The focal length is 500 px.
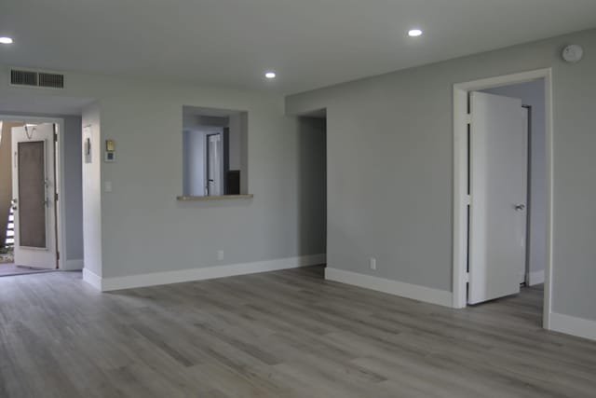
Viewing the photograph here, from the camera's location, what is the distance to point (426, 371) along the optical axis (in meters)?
3.29

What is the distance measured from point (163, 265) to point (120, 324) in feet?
5.77

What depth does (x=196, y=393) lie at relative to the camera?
2.96 meters

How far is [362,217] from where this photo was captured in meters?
5.91

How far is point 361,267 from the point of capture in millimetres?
5926

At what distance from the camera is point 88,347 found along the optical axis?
3797 millimetres

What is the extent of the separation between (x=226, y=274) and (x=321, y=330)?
2.62m

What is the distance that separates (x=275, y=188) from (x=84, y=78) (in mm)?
2795

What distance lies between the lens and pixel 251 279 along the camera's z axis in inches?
252

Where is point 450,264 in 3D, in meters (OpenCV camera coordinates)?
(1.51, 0.65, 4.98)

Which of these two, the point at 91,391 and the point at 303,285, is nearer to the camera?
the point at 91,391

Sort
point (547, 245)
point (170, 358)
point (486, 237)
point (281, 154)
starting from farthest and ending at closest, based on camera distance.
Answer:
point (281, 154)
point (486, 237)
point (547, 245)
point (170, 358)

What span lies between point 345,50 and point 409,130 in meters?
1.23

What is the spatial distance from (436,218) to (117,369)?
3272 millimetres

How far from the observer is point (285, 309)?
4895 millimetres

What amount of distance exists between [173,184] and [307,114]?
6.80ft

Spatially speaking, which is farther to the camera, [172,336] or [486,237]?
[486,237]

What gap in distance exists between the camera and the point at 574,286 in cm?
404

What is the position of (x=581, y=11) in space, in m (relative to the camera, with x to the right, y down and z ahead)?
(1.97, -1.30, 3.48)

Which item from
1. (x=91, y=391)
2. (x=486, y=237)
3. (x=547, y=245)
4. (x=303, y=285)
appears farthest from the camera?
(x=303, y=285)

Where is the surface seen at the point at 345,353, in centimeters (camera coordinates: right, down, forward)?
(35, 112, 364)

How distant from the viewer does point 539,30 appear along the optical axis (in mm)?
3922

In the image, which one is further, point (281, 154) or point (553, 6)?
point (281, 154)
